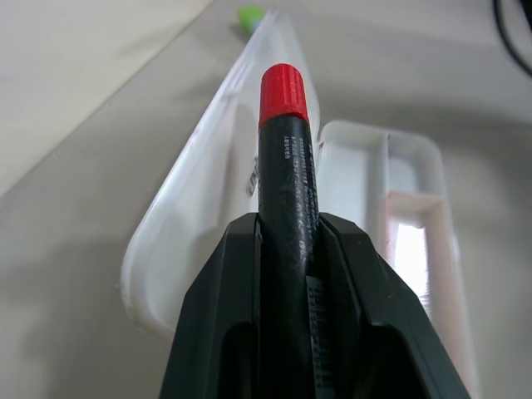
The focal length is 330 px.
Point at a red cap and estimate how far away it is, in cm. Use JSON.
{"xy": [283, 89], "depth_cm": 11.9}
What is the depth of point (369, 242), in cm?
7.4
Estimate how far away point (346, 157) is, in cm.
25.7
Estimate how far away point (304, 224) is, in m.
0.09
